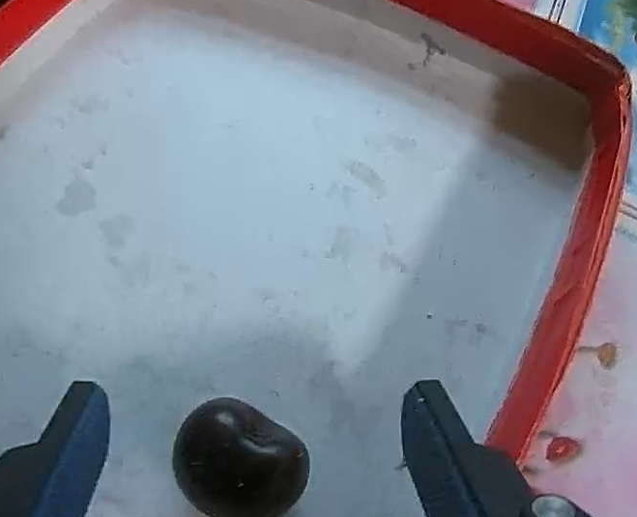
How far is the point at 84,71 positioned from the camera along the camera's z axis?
192mm

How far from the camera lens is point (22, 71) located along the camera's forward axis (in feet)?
0.619

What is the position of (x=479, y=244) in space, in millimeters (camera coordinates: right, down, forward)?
(45, -4, 162)

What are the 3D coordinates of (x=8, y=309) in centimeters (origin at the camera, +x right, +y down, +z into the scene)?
(-8.5, 1.5, 14.7)

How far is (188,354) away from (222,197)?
0.048 m

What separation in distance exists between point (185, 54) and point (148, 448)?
5.28 inches

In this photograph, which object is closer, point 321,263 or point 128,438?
point 128,438

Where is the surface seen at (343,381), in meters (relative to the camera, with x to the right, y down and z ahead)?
(0.006, 0.029, 0.141)

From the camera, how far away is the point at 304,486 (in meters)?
0.118

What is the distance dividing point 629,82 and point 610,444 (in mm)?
105

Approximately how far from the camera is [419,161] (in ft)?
0.576

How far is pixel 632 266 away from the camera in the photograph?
16.4 centimetres

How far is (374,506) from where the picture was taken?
126 mm

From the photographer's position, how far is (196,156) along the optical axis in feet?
0.573

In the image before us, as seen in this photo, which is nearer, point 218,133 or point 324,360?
point 324,360

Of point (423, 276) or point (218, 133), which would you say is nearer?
point (423, 276)

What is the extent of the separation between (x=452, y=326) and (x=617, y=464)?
5.8 centimetres

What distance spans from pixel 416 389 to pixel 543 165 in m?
0.100

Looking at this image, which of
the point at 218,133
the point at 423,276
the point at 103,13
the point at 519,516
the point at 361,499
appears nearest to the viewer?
the point at 519,516

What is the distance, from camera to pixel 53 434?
0.091m

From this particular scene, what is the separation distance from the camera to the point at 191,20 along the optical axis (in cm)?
20.5

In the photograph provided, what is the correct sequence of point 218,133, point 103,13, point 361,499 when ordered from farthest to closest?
point 103,13 → point 218,133 → point 361,499
